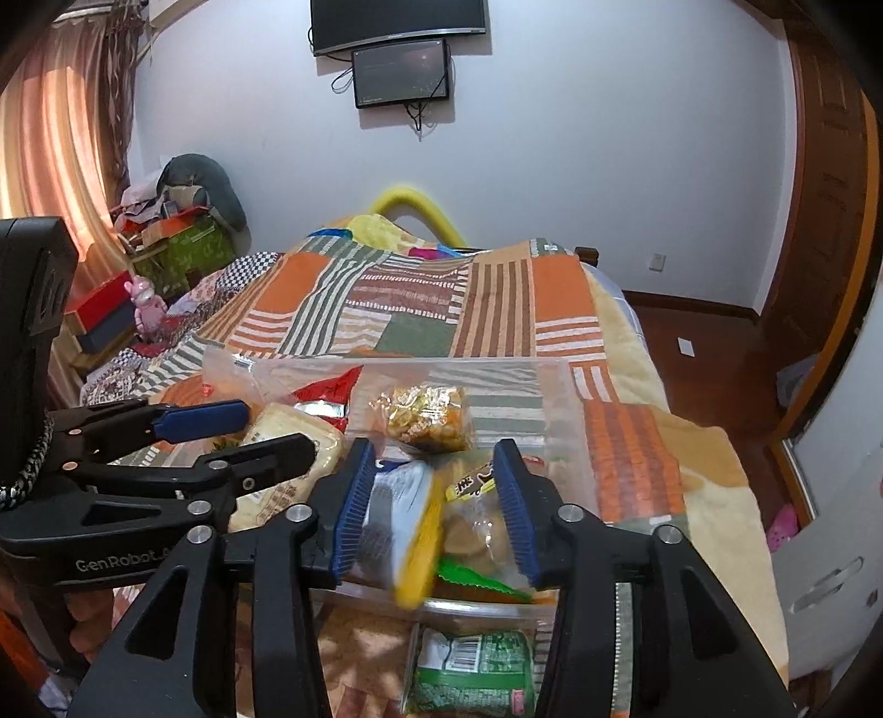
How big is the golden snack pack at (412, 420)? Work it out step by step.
True span ~ 5.1 cm
Endpoints: (380, 425), (466, 414)
Apparent span = sqrt((466 - 380)**2 + (425 - 414)**2) = 87 px
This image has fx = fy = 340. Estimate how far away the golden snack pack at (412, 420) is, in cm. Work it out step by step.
Distance from the camera = focal length * true span / apparent span = 340 * 5.1 / 87 = 19.9 cm
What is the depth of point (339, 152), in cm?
126.8
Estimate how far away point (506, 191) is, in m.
1.318
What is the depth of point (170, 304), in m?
1.193
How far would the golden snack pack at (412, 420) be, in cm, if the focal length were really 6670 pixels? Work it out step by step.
Distance from the camera = focal length * true span / apparent span = 6670 * 5.1 / 87 = 391.0 cm
